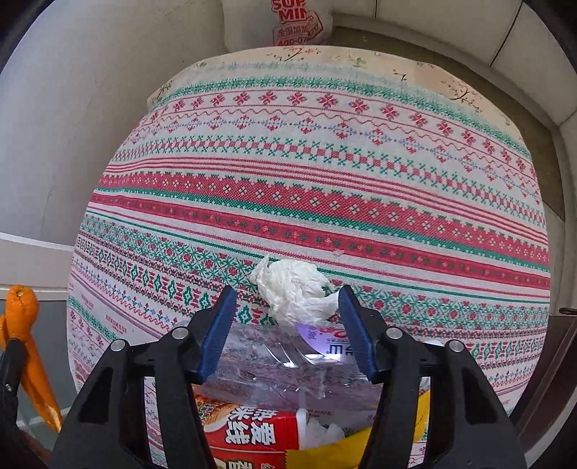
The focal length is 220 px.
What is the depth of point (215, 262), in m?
0.166
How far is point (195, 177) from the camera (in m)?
0.181
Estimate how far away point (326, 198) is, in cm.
15.8
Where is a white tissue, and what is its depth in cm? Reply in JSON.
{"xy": [291, 285], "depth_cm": 12.9}
